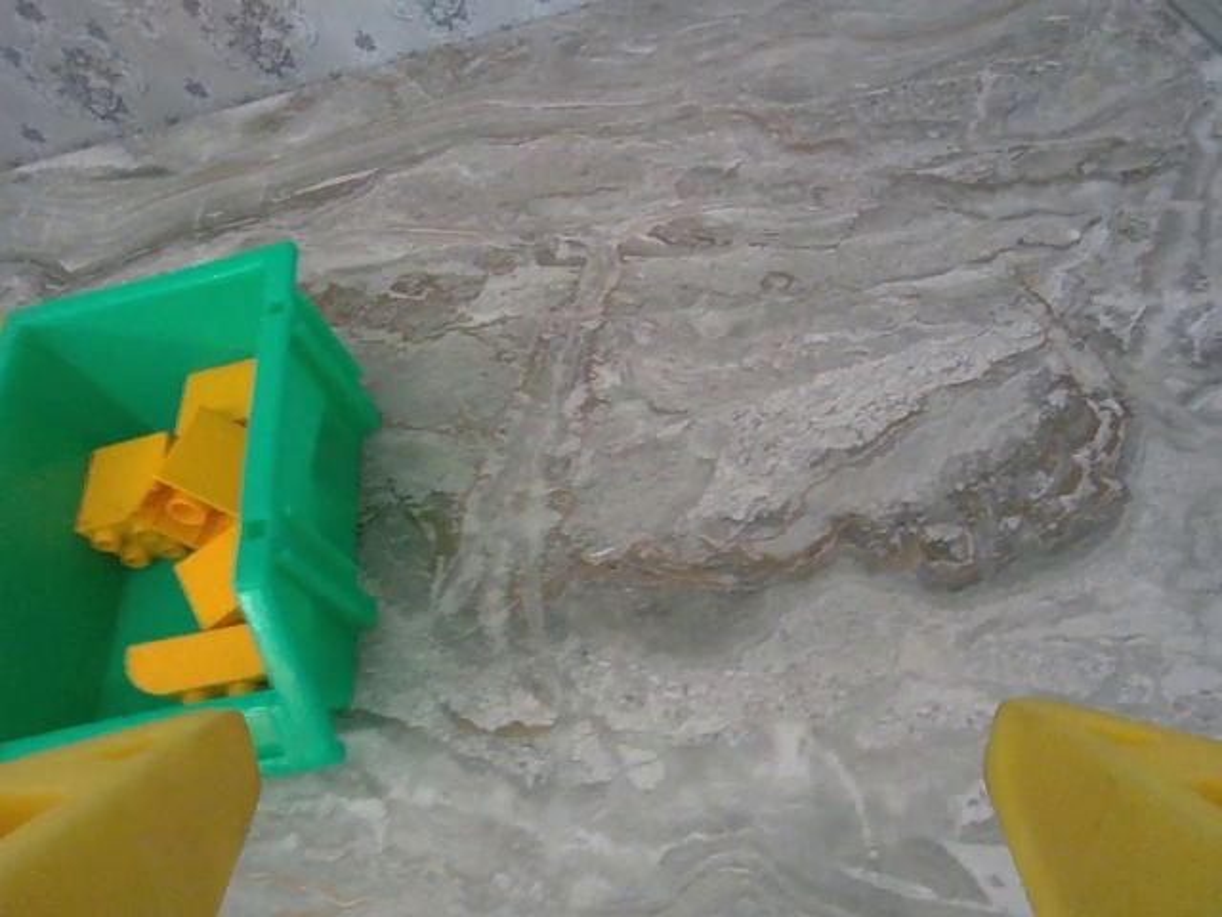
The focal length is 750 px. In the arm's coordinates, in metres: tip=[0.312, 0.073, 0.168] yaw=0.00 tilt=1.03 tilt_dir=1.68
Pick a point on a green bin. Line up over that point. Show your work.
Green bin: at (306, 497)
Spot straight below the gripper: (725, 857)
Gap right in the picture ≈ -0.125 m
Gap up in the picture ≈ 0.107 m
Picture right, in the arm's axes = (cos(yaw), sin(yaw)) = (cos(0.00), sin(0.00)) = (1.000, 0.000)
Picture up, in the arm's axes = (-sin(yaw), cos(yaw)) = (0.000, 1.000)
Move = gap right * picture right + gap up * picture up = -0.125 * (1.000, 0.000) + 0.107 * (0.000, 1.000) = (-0.125, 0.107) m
Goal = tip + move = (0.312, 0.073) + (-0.125, 0.107) = (0.187, 0.180) m
Distance to move = sqrt((-0.125)^2 + 0.107^2) = 0.165 m
Lined up before moving (within 0.02 m)? 0.165 >= 0.02, so no
